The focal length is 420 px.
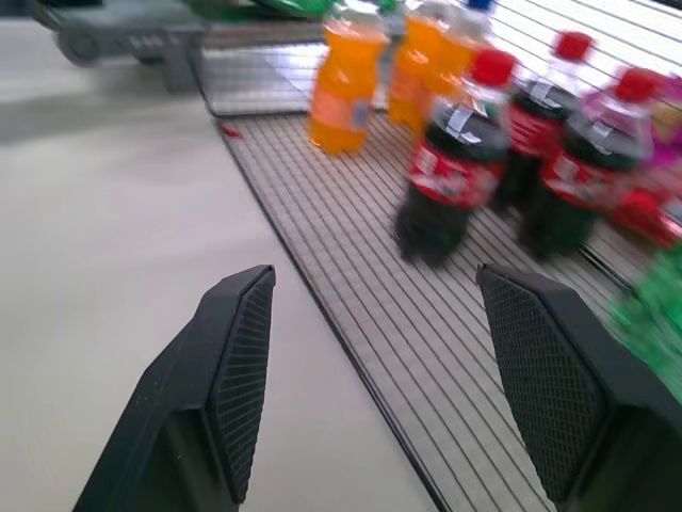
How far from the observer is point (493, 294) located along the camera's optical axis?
0.096 metres

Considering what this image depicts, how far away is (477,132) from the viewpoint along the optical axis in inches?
11.13

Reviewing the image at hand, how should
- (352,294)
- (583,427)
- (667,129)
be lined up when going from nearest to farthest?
(583,427)
(352,294)
(667,129)

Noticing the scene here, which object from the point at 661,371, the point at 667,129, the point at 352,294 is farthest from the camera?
the point at 667,129

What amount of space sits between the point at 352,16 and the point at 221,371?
0.374m

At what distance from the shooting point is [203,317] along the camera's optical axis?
0.241 feet

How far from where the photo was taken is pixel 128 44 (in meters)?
0.421

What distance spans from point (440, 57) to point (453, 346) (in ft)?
0.966

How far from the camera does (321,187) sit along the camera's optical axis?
1.327ft

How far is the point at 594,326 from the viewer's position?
2.71 inches

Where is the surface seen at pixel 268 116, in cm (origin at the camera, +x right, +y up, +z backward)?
(-8.1, 16.3, -49.1)

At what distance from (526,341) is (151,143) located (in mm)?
421

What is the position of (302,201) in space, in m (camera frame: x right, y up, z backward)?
(-0.032, 0.050, -0.384)

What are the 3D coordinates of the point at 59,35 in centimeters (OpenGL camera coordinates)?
(-26.1, 20.7, -38.8)

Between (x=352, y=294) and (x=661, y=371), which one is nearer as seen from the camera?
(x=661, y=371)

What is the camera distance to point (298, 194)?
0.390 metres

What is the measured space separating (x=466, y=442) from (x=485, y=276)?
0.173 m

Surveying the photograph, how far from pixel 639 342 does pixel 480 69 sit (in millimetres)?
188

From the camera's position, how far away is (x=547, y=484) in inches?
2.79

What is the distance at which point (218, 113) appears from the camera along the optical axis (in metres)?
0.466

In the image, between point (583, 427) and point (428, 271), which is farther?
point (428, 271)

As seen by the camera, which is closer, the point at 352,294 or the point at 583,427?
the point at 583,427

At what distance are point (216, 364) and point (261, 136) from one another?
427 mm
